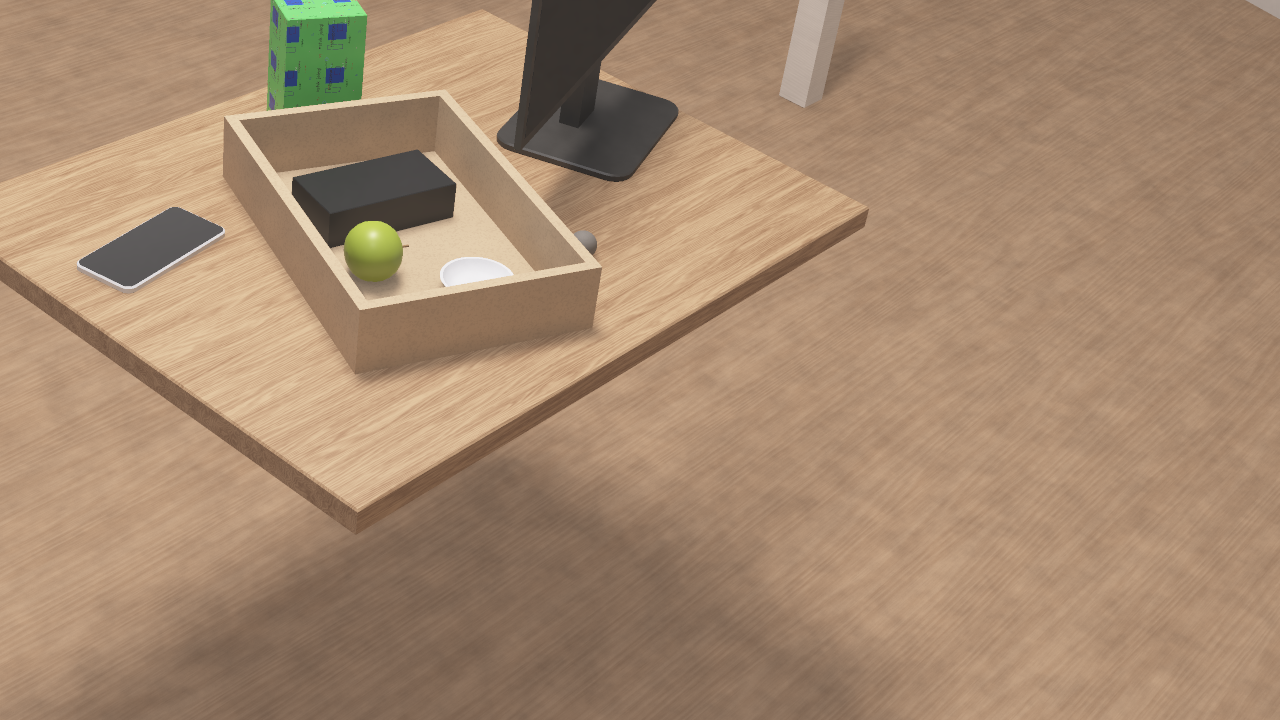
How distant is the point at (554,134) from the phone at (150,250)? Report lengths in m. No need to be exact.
About 0.5 m.
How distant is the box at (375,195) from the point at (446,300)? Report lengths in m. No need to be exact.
About 0.2 m.
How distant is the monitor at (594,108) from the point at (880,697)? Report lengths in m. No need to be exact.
About 1.0 m.
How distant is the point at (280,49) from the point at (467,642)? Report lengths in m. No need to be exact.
About 0.9 m.
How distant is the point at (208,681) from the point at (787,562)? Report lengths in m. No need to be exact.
About 0.9 m.
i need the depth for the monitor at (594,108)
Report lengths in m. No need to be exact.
About 2.3 m.
